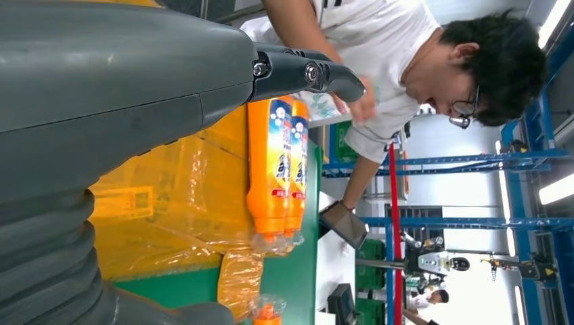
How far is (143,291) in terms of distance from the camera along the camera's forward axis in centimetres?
32.2

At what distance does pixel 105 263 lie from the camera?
11.01 inches

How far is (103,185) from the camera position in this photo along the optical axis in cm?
28.1
